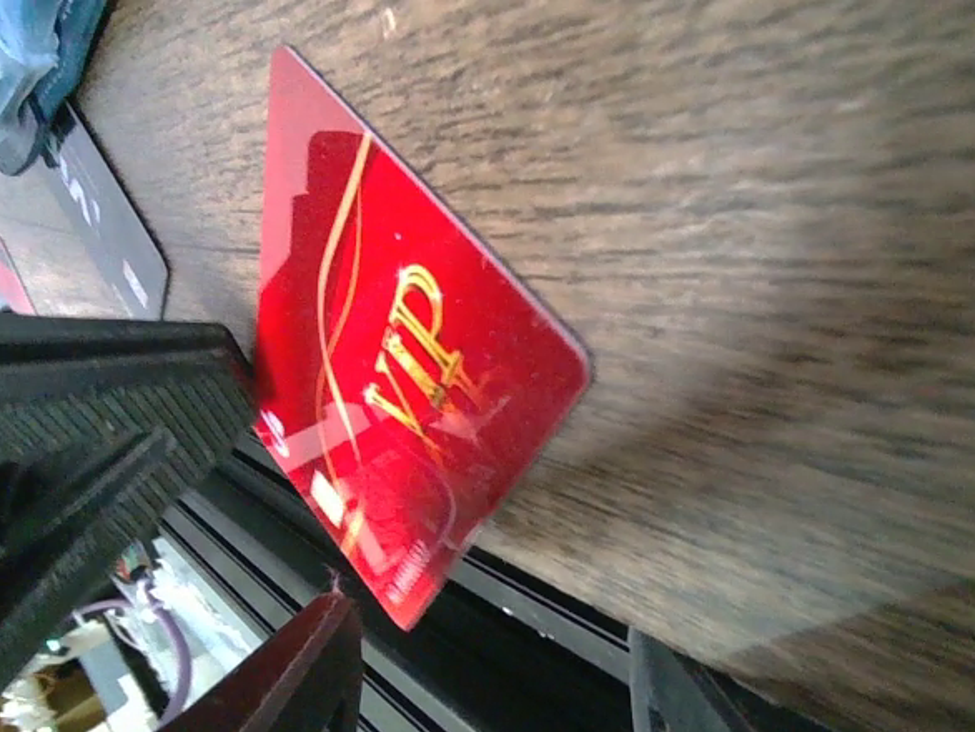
Prompt: Give me the side offset to the black card located at (112, 218), measured from the fingertips. I need it in m.
Response: Roughly 0.09 m to the left.

Prompt: How far are you from the red VIP credit card located at (398, 383)? Measure from the fingertips. I need it in m.
Response: 0.04 m.

Prompt: how much further does the gripper need to advance to be level with the black card located at (112, 218)
I need it in m.
Response: 0.08 m in the pointing direction.

Prompt: State the up/down offset of the black card located at (112, 218) from the gripper's pointing line in the gripper's own frame. I need it in m.
Response: The black card located at (112, 218) is 0.05 m up.

